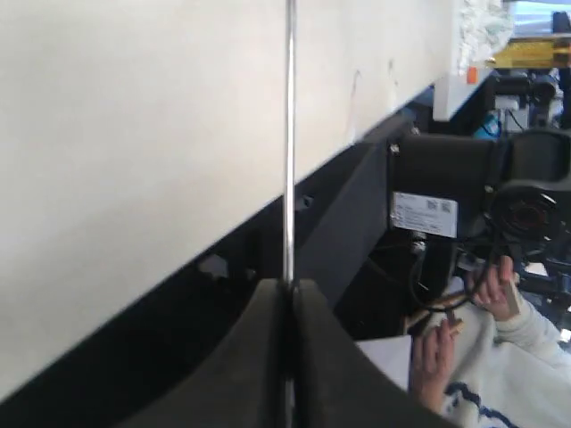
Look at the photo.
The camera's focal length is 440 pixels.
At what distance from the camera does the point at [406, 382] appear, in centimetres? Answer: ~27.7 centimetres.
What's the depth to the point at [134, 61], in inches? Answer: ~7.1 inches.
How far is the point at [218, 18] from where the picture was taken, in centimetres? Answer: ~22.4 centimetres.
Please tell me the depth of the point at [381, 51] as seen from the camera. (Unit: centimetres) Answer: ~45.2 centimetres.
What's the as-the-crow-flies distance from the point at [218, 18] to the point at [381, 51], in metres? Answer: ~0.270 metres.
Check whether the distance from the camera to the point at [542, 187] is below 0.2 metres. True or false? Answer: False.
